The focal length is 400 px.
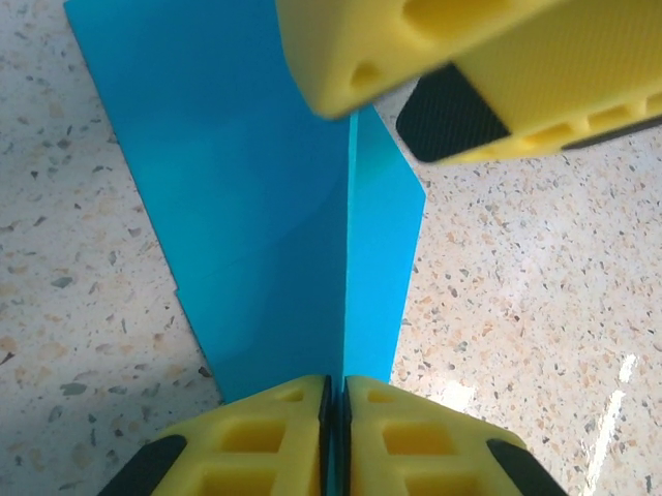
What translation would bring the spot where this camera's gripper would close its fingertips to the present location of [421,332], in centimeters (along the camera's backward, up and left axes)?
(-3.8, 0.7, -2.8)

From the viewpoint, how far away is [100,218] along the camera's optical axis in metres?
0.109

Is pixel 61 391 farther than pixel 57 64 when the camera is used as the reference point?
No

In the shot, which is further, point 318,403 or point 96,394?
point 96,394

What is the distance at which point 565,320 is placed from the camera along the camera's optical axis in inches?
6.07

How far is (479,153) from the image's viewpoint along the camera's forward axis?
9.1 centimetres

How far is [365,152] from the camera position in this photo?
5.85 inches

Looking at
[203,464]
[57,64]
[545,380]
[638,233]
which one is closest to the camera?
[203,464]

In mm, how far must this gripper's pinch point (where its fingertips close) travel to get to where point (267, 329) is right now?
29

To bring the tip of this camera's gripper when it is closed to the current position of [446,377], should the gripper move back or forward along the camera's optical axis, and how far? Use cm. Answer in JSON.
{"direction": "forward", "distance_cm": 3.5}

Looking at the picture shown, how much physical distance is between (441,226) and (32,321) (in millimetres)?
128

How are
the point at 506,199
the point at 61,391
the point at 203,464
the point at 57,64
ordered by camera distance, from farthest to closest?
the point at 506,199 → the point at 57,64 → the point at 61,391 → the point at 203,464

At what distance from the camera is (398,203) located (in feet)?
0.480

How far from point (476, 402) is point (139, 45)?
0.158 metres

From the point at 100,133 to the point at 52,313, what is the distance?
2.12 inches

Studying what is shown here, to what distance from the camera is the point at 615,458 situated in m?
0.139

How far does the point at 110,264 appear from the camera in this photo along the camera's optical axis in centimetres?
10.6

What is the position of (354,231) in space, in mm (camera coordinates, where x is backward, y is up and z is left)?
(-135, 5, -8)

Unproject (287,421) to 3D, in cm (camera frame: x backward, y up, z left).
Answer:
(-6.9, -3.0, 0.8)

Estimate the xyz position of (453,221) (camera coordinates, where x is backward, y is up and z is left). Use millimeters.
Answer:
(-153, 10, -47)

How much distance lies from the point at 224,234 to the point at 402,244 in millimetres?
61

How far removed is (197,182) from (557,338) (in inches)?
5.48

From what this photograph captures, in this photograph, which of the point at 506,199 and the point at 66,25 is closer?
the point at 66,25

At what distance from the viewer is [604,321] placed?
16.1cm

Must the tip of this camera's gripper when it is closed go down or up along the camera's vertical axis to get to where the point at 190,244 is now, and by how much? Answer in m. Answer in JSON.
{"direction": "up", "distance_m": 0.035}

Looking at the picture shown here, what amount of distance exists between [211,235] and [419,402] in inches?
2.92

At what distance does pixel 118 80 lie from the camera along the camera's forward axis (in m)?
0.124
